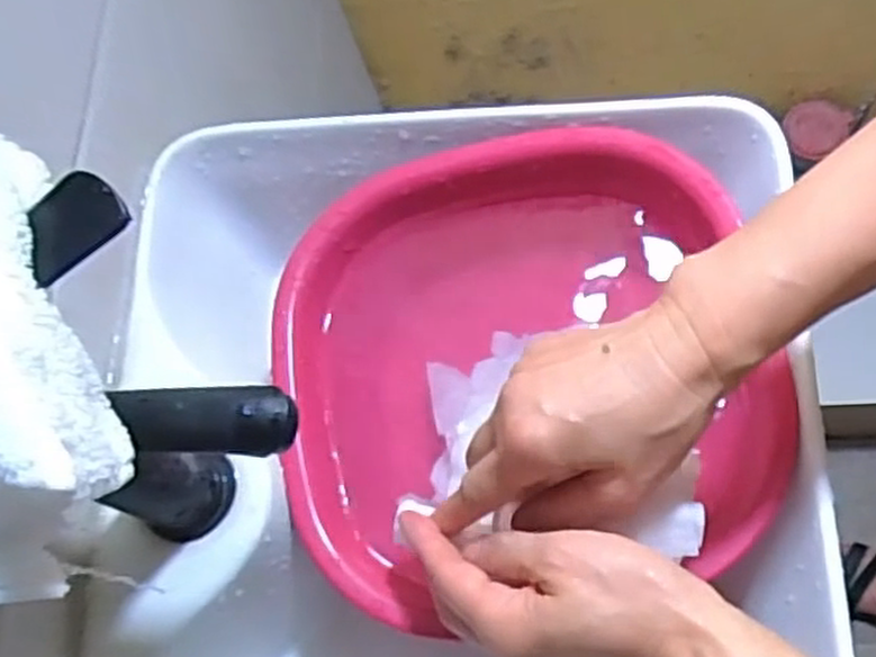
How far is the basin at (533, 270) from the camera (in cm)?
48.5
